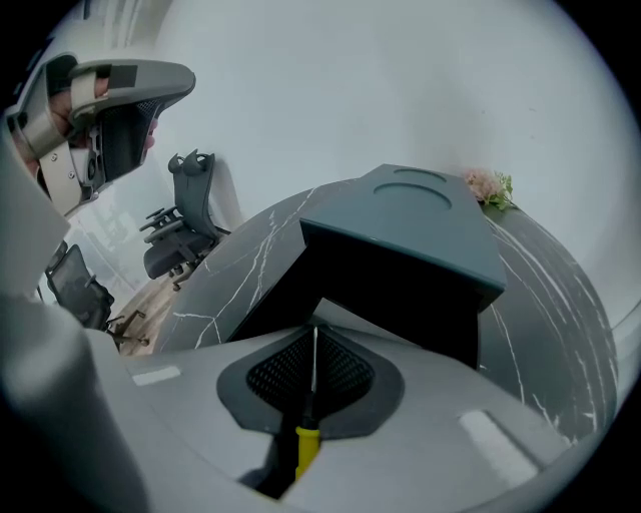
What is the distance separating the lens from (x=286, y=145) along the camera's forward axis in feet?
1.825

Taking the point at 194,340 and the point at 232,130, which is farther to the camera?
the point at 232,130

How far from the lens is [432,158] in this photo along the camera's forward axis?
1.108ft

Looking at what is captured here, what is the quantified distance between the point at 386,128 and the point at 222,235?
5.655ft

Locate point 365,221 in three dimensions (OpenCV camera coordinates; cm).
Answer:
(3.3, -2.2, 10.4)

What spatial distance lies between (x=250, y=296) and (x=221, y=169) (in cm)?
114.9

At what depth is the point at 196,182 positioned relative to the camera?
86.9 cm

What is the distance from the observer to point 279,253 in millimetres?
195

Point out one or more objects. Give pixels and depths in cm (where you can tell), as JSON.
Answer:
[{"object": "screwdriver", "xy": [305, 447]}, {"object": "box", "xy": [405, 225], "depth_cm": 9.5}]

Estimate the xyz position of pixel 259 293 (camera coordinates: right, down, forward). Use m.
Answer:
(-0.062, 0.042, 0.151)

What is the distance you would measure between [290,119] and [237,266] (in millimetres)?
602

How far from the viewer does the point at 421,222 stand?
0.096 meters

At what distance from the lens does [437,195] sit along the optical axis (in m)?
0.129

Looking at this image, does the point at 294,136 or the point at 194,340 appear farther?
the point at 294,136

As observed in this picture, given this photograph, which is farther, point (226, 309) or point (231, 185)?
point (231, 185)

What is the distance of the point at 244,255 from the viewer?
197 millimetres

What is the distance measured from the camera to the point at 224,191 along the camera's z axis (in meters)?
1.030

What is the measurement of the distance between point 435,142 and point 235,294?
22.32 inches
